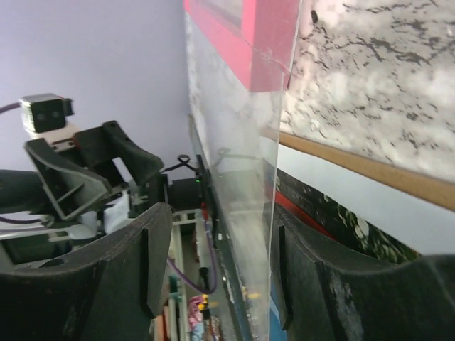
### Find: distance between gripper tips and the thin brown strip.
approx. 10.2 cm

